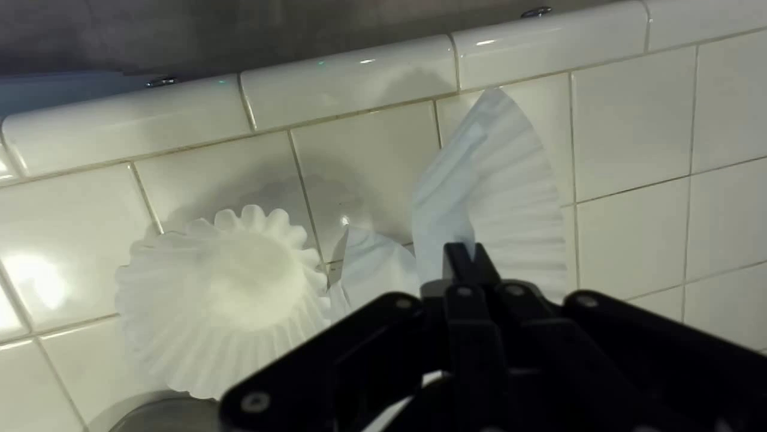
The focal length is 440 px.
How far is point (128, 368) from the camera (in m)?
0.363
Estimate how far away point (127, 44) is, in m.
1.134
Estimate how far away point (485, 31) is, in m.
0.335
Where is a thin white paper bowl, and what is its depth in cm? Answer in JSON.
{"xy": [219, 302], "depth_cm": 35.7}
